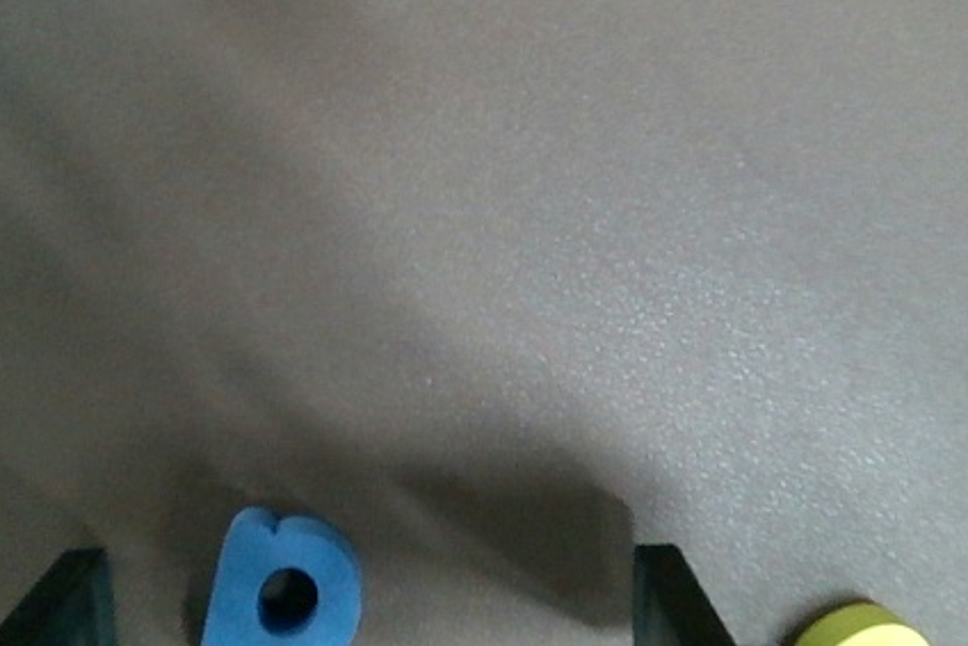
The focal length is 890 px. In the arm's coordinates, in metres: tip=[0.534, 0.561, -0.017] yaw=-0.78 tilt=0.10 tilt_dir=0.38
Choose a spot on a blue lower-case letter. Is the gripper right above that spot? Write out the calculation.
Blue lower-case letter: at (284, 622)
Where the gripper would land: (373, 557)
Error right in the image ≈ -0.014 m
Error up in the image ≈ -0.003 m
Image right, in the arm's axes = (cos(yaw), sin(yaw)) = (cos(-0.78), sin(-0.78)) = (0.711, -0.703)
Image up, in the arm's axes = (-sin(yaw), cos(yaw)) = (0.703, 0.711)
Move = error right * image right + error up * image up = -0.014 * (0.711, -0.703) + (-0.003) * (0.703, 0.711) = (-0.012, 0.008) m
New position = tip + move = (0.534, 0.561) + (-0.012, 0.008) = (0.522, 0.569) m
Length of the move = sqrt((-0.012)^2 + 0.008^2) = 0.014 m
Lined up (within 0.02 m)? 0.014 < 0.02, so yes
